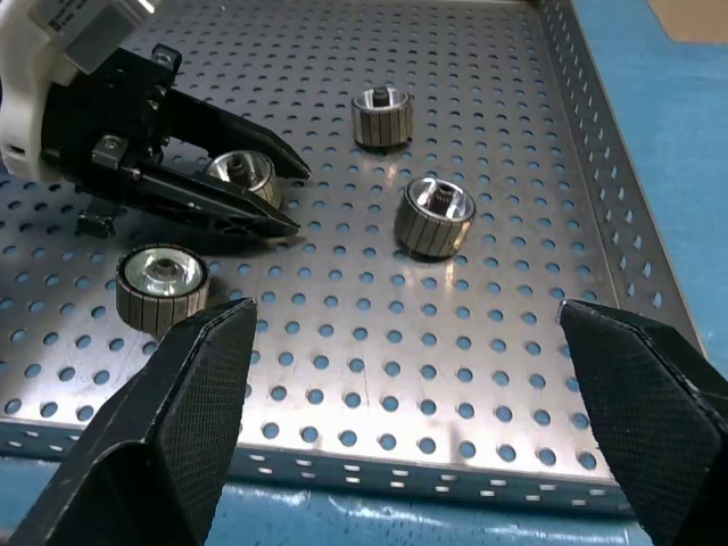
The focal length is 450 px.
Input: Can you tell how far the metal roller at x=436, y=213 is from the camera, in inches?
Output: 8.5in.
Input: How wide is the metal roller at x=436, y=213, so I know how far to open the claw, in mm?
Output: 35mm.
